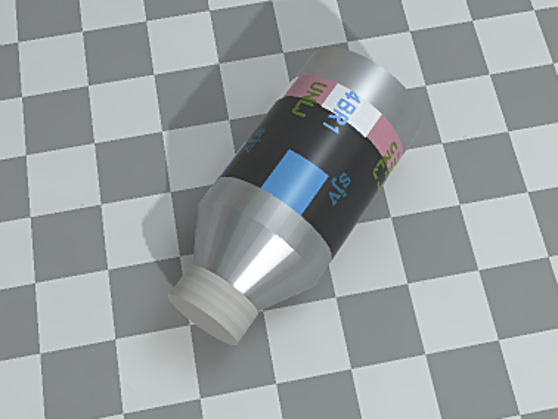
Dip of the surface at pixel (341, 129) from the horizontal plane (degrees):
17
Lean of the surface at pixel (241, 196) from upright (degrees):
72
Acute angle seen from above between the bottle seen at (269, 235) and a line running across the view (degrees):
56
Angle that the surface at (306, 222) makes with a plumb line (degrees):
53
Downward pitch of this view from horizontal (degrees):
66
